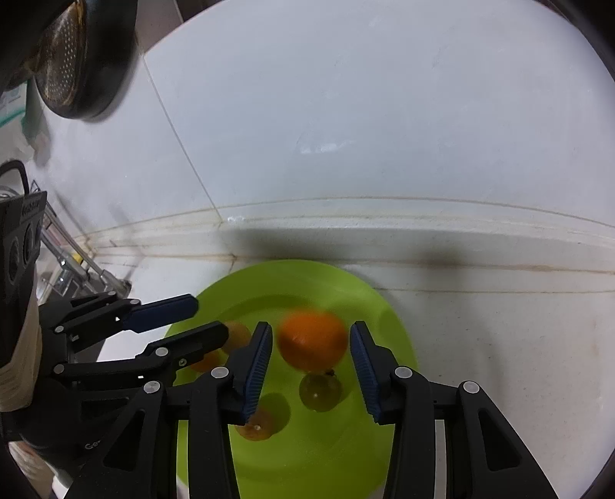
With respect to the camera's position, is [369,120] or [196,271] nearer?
[369,120]

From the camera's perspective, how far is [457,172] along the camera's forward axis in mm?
140

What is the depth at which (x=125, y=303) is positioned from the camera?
12.1cm

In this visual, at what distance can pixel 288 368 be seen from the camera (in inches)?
6.48

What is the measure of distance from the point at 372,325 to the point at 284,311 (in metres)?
0.075

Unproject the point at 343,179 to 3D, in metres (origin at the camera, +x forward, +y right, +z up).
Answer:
(0.174, 0.026, 0.066)

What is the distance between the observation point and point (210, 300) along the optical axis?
208 millimetres

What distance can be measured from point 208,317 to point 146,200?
0.181 metres

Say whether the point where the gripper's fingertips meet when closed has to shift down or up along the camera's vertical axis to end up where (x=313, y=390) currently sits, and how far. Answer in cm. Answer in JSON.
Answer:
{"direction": "down", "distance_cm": 4.0}

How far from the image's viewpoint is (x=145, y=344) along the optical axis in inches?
8.35

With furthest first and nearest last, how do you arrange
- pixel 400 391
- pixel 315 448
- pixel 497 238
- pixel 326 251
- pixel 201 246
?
pixel 201 246 > pixel 326 251 > pixel 497 238 > pixel 315 448 > pixel 400 391

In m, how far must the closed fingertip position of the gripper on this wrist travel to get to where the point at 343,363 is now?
0.049

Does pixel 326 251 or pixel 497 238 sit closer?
pixel 497 238

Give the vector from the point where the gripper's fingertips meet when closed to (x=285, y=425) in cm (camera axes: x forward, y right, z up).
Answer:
(0.7, -1.9, -7.5)

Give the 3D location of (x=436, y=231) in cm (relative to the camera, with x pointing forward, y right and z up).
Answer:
(17.1, 10.1, 2.7)

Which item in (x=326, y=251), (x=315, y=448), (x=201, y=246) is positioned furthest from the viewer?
(x=201, y=246)

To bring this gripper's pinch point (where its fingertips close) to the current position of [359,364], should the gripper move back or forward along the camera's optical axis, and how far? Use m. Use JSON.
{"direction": "back", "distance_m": 0.040}

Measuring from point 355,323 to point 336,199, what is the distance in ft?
0.382

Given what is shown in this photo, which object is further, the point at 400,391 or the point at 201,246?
the point at 201,246

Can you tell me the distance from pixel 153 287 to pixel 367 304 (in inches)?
10.89

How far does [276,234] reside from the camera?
222mm

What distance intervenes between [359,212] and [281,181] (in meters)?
0.070

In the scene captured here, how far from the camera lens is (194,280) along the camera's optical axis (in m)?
0.260

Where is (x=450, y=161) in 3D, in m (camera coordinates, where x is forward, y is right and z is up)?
(0.136, 0.099, 0.073)

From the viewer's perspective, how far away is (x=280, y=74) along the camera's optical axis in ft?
0.381

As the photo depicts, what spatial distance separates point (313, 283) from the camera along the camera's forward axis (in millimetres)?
196

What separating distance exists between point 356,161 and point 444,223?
0.282 feet
